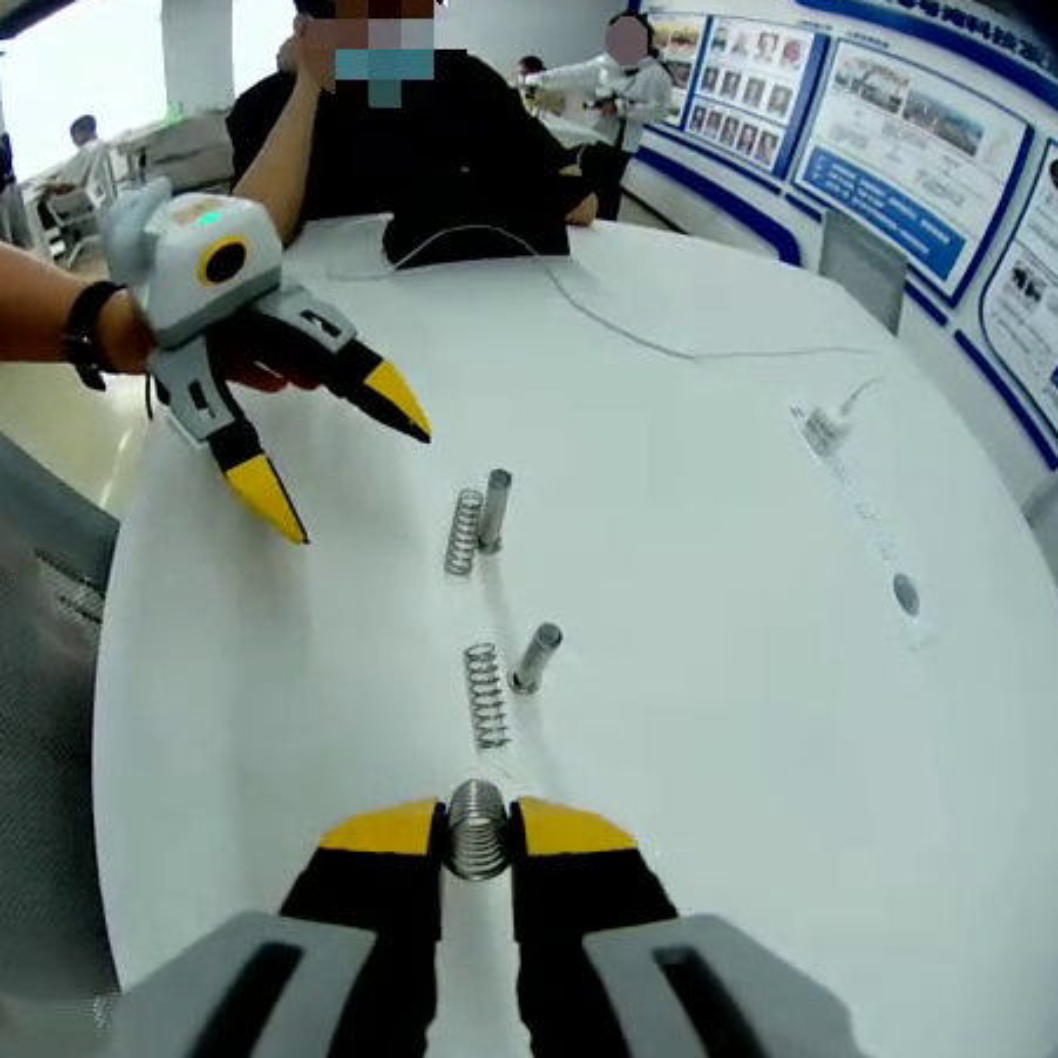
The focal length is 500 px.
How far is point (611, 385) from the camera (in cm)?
38.6
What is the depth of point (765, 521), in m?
0.327
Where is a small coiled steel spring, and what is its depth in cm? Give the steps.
Position in the image: (482, 662)
Opposite edges: (481, 643), (494, 748)
Apparent size = sqrt((494 - 481)**2 + (748 - 643)**2) = 106 px
Actual size ~ 5.4 cm
Distance = focal length * actual size / apparent size = 500 * 5.4 / 106 = 25.5 cm
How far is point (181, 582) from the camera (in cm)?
25.7
